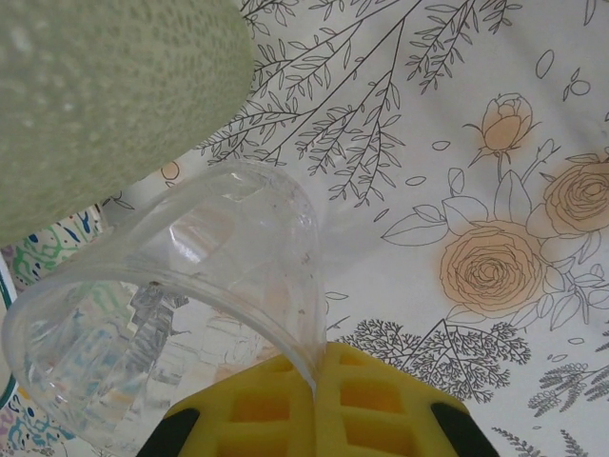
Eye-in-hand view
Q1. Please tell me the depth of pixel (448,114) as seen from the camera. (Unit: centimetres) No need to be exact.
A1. Roughly 13 centimetres from the viewpoint.

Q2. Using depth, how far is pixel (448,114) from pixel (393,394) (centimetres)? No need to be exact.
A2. Close to 10 centimetres.

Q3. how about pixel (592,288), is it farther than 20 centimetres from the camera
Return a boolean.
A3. False

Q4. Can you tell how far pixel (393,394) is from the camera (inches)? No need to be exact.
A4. Its depth is about 3 inches.

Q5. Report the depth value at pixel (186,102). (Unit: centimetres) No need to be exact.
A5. It's about 9 centimetres away.

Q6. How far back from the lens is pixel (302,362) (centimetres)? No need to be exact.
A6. 8 centimetres, roughly.

